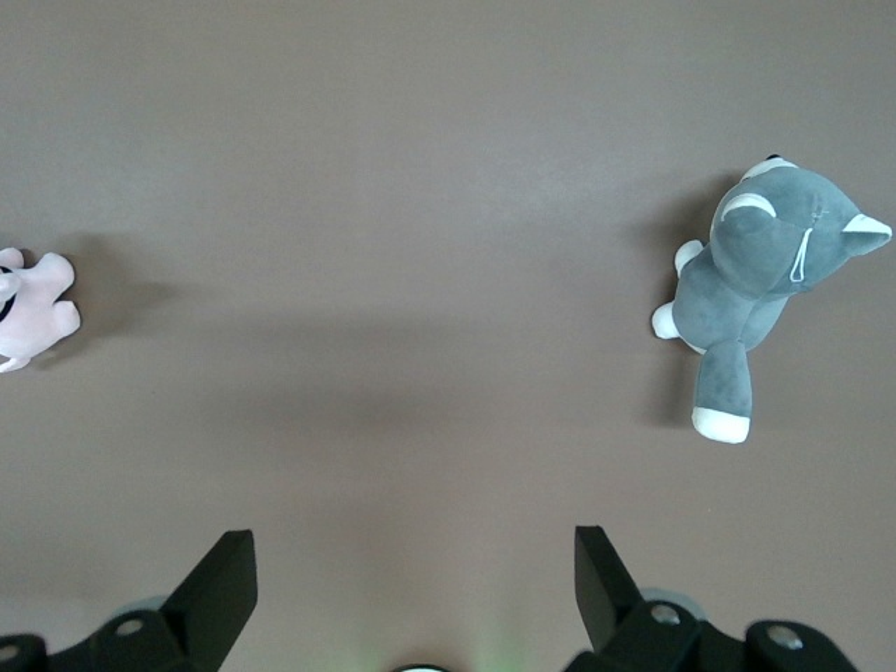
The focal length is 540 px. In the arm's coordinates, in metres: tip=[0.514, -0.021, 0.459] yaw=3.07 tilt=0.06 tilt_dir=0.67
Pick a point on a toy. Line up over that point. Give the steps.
Toy: pixel (786, 230)
Going straight down, the gripper lands at: (456, 326)
Error right in the image ~ 0.279 m
Error up in the image ~ 0.098 m
Image right, in the arm's axes = (cos(yaw), sin(yaw)) = (cos(3.07), sin(3.07)) = (-0.997, 0.072)
Image up, in the arm's axes = (-sin(yaw), cos(yaw)) = (-0.072, -0.997)
Move = error right * image right + error up * image up = 0.279 * (-0.997, 0.072) + 0.098 * (-0.072, -0.997) = (-0.285, -0.078) m
New position = tip + move = (0.514, -0.021) + (-0.285, -0.078) = (0.229, -0.099) m
Length of the move = sqrt((-0.285)**2 + (-0.078)**2) = 0.295 m
Already lined up (within 0.02 m)? 0.295 >= 0.02, so no
